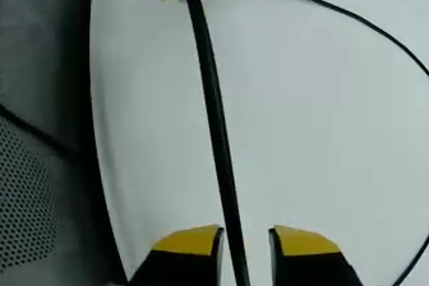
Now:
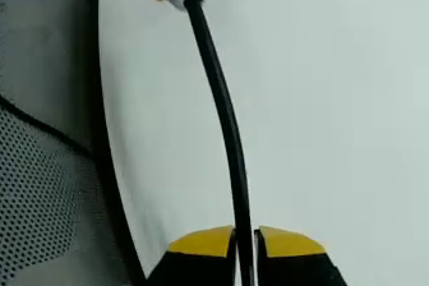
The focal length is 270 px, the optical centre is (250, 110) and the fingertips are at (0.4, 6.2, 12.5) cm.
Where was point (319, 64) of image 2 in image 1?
[308, 78]
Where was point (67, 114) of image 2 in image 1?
[53, 115]
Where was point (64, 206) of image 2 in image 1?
[48, 207]
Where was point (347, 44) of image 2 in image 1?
[336, 58]
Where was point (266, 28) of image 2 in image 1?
[257, 42]
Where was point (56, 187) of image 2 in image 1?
[41, 187]
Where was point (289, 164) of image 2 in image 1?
[273, 170]
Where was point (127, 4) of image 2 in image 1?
[123, 6]
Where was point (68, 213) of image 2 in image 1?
[51, 215]
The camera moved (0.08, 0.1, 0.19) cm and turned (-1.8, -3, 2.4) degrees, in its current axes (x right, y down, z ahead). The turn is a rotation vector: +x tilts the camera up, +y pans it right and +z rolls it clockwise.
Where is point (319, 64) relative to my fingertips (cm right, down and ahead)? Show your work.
Same point in image 1: (308, 78)
Lens distortion: small
Corrected for the turn = (308, 78) rotated by (1.8, 3, -2.4) degrees = (322, 66)
Shift in x = 322 − 319 = 3 px, too small to triangulate
Depth by eye ≈ 27.1 cm
Right of the camera ≈ 7.2 cm
Down from the camera ≈ -4.8 cm
From the fingertips = (right, down, depth) − fingertips = (7.2, -4.8, 27.1) − (0.4, 6.2, 12.5) = (6.8, -11.0, 14.6) cm
Between the fingers? no
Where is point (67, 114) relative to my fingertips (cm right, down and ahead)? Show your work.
Same point in image 1: (53, 115)
Lens distortion: too large to triangulate
Depth by eye ≈ 16.2 cm
Right of the camera ≈ -13.2 cm
Down from the camera ≈ 0.3 cm
From the fingertips = (right, down, depth) − fingertips = (-13.2, 0.3, 16.2) − (0.4, 6.2, 12.5) = (-13.6, -5.9, 3.7) cm
Between the fingers? no
